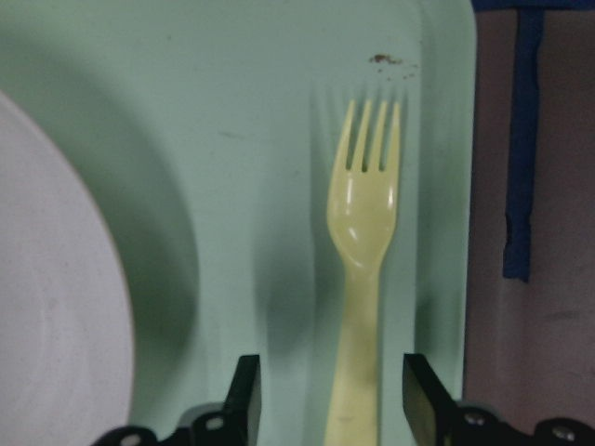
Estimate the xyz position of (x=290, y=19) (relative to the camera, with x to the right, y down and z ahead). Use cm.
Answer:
(-0.3, -7.4, 15.6)

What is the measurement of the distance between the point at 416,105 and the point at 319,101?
3.6 centimetres

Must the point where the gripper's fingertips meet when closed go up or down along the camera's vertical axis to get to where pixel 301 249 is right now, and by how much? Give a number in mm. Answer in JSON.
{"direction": "up", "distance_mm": 47}

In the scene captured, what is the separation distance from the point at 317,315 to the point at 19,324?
114mm

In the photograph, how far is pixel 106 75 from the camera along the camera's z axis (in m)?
0.156

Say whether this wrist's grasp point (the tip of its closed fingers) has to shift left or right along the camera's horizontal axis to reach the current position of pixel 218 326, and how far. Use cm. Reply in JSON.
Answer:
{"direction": "left", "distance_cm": 4.3}

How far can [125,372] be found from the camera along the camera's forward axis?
15.2cm

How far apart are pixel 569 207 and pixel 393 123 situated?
76 millimetres

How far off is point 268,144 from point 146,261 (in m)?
0.064

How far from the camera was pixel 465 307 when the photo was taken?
0.167 m

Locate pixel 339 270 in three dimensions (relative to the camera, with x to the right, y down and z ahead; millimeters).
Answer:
(16, 18, 167)

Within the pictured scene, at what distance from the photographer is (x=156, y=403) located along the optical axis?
0.171m

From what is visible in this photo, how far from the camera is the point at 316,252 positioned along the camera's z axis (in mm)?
166

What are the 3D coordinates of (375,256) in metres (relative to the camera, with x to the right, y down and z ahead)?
(0.029, 0.013, 0.163)

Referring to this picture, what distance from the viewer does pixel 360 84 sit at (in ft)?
0.521

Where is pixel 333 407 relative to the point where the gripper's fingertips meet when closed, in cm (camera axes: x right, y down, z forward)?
(0.2, 1.6, 1.1)

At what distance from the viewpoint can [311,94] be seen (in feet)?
0.522

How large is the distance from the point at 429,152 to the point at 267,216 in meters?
0.065

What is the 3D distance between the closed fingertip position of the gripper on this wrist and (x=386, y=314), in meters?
0.032

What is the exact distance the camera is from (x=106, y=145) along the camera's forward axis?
159 mm

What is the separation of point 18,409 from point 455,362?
173 millimetres

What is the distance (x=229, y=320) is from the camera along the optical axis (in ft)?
0.551
